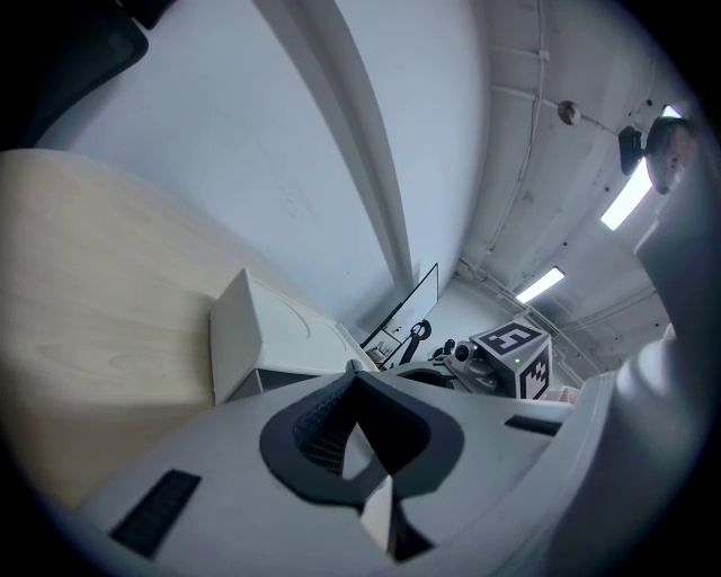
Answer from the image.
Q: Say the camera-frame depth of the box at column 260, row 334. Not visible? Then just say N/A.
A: I'd estimate 117 millimetres.
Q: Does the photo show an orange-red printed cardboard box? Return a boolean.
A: false
